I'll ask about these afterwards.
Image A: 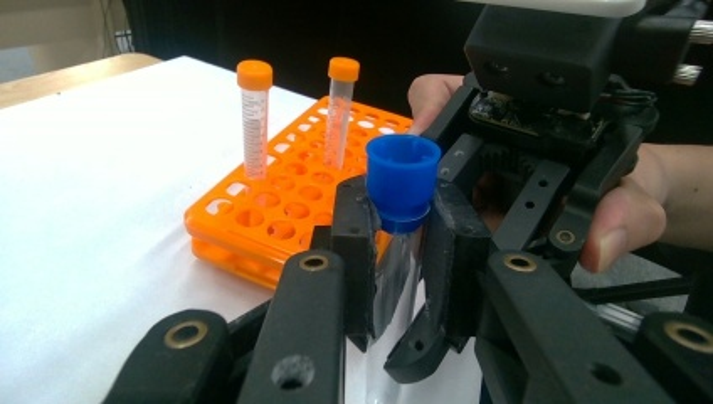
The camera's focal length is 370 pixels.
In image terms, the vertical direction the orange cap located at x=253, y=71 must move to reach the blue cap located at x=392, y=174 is down.
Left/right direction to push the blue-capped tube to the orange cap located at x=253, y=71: left.
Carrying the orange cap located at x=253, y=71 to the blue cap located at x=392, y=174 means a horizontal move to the right in the frame.
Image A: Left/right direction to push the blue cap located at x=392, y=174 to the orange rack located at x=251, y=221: left.
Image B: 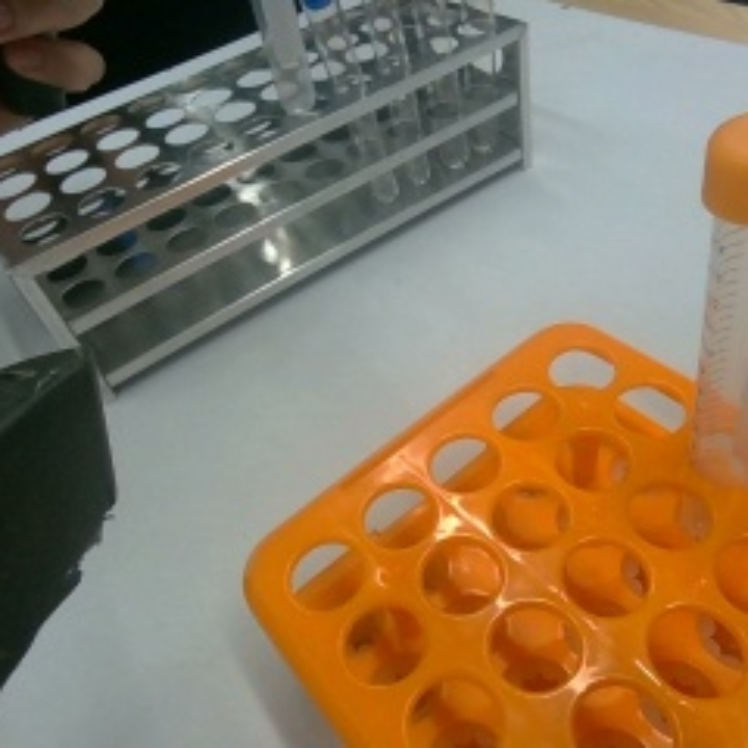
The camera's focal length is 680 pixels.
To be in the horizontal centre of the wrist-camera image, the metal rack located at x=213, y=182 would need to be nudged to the right.
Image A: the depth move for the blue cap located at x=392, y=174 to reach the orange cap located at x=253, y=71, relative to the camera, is farther
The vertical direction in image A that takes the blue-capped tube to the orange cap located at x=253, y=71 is up.
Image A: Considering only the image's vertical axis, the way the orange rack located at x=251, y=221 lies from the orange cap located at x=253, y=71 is down.
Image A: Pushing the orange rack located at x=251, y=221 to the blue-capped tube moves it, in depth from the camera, closer
